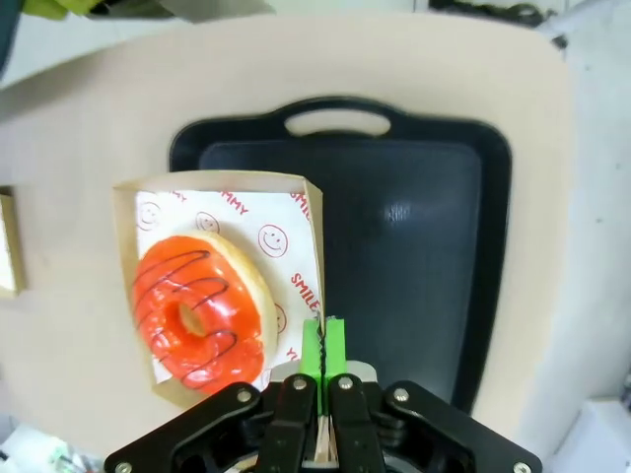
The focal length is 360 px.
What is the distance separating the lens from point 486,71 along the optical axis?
0.860 ft

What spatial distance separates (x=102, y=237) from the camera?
33.7 centimetres

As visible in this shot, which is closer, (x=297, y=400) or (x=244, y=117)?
(x=297, y=400)

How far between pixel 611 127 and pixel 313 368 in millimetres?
1460

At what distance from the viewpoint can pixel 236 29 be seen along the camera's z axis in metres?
0.275

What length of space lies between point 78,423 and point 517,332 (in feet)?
2.050

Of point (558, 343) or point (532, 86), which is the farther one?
point (558, 343)

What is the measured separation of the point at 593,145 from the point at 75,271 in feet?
4.866

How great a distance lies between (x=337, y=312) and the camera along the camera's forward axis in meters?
0.324

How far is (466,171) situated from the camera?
28.3 centimetres

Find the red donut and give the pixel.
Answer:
[202, 310]

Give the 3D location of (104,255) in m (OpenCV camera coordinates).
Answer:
(-0.231, 0.012, 0.343)

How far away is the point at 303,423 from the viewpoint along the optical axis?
86mm

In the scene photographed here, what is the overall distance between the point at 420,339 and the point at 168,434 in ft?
0.927

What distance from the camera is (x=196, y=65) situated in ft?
0.938

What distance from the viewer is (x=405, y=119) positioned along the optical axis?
0.260 m

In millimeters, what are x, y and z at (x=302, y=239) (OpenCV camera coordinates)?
(-7, -2, 168)

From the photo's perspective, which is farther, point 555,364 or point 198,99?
point 555,364
